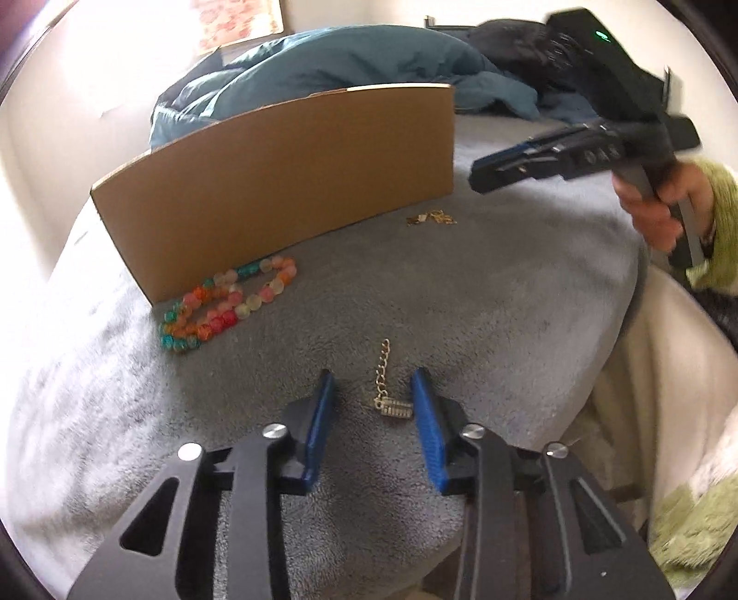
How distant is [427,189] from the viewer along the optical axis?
0.24m

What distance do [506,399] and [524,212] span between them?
7.24 inches

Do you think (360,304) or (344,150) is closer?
(360,304)

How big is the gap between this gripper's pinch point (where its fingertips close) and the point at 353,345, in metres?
0.02

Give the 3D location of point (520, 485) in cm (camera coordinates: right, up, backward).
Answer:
(4.2, -4.9, -6.0)

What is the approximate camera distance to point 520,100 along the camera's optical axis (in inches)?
23.73

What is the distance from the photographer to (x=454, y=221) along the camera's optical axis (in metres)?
0.22

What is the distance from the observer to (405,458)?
0.10m

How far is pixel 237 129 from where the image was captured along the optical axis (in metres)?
0.14

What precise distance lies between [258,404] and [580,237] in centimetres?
25.2

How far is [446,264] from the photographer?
17.7 centimetres

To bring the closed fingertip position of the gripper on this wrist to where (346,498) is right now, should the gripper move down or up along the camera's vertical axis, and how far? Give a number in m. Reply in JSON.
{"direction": "down", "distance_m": 0.033}

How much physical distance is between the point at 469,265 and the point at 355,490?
0.14 meters

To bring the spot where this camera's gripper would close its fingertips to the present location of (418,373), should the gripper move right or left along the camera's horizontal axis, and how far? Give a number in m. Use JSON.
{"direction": "right", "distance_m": 0.020}

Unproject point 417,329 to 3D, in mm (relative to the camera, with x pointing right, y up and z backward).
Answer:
(24, -9, -140)

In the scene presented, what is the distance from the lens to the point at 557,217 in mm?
203

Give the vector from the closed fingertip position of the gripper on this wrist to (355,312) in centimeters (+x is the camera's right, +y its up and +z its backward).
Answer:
(-0.7, 3.4, -2.3)

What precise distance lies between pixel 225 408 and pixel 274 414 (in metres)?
0.03

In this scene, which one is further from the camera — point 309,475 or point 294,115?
point 294,115

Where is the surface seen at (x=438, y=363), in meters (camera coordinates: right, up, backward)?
(0.031, -0.023, -0.123)

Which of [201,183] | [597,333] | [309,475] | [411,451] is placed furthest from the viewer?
[201,183]

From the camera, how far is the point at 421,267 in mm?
177

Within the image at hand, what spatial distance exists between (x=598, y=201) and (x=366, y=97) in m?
0.26

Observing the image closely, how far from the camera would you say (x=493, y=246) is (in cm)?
18.5

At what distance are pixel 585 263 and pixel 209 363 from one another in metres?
0.25

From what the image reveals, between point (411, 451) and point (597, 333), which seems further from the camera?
point (597, 333)

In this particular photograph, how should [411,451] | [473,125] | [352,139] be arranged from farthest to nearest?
[473,125], [352,139], [411,451]
